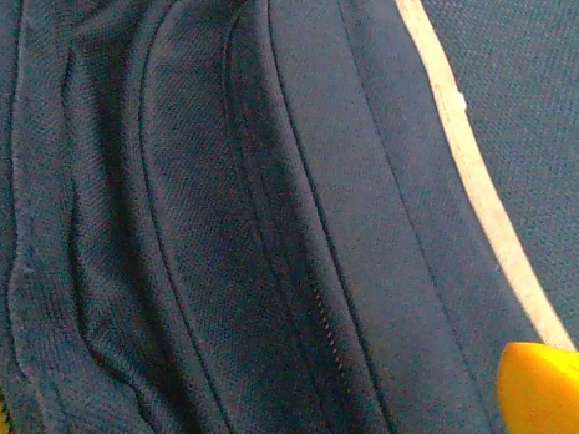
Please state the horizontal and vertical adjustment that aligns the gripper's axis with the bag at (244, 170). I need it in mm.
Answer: left 3 mm; up 21 mm
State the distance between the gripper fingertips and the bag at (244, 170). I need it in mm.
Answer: 54 mm
